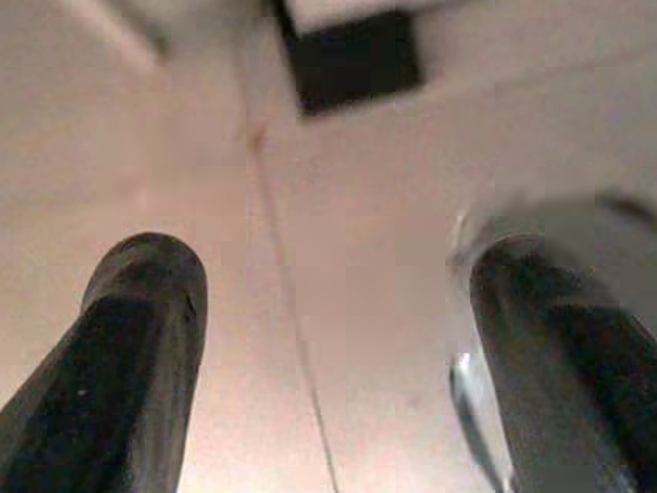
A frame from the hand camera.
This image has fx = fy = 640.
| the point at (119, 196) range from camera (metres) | 0.617 |
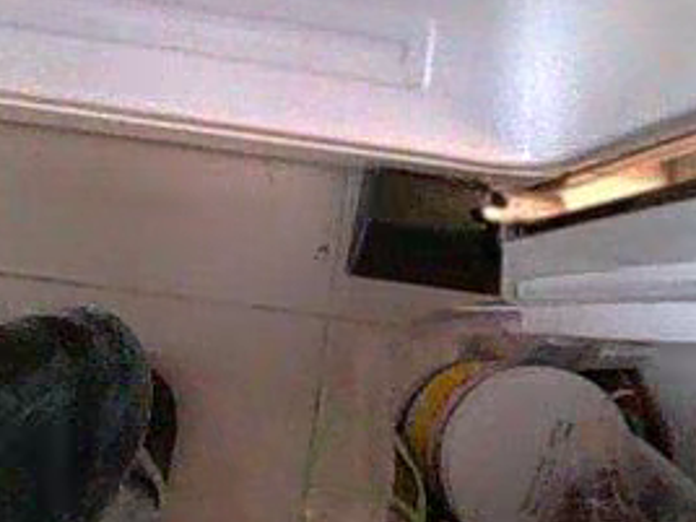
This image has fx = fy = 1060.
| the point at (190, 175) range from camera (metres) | 0.619 |
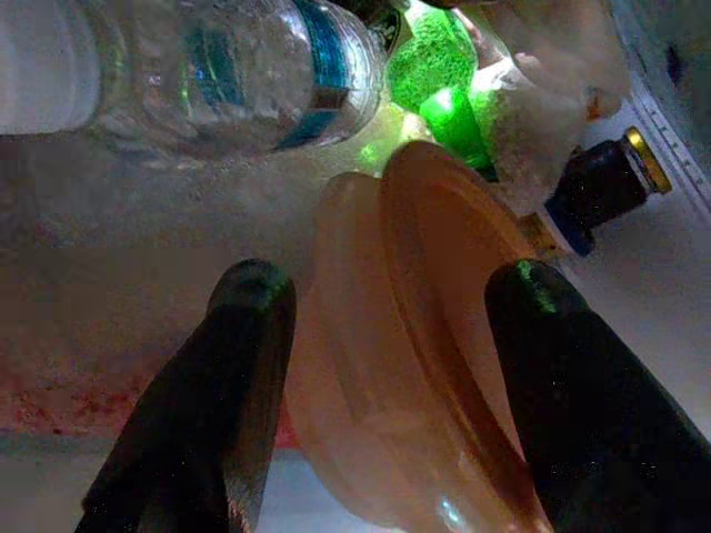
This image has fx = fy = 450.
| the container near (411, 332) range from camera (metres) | 0.093 |
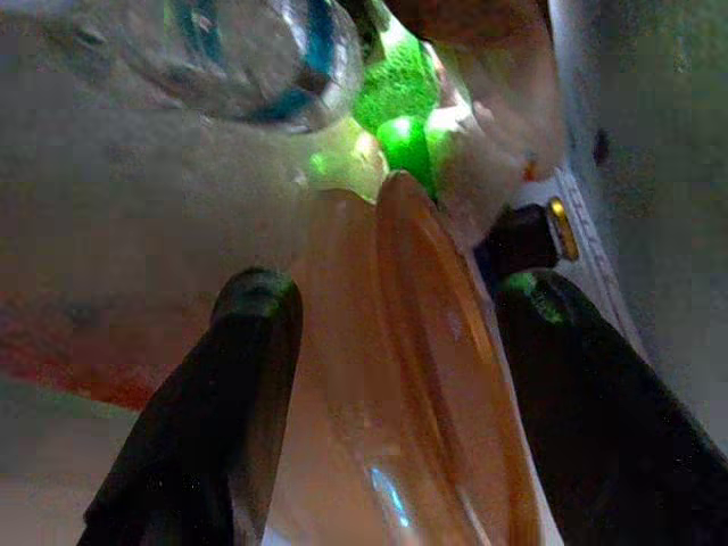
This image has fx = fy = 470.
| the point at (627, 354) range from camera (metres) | 0.069 |
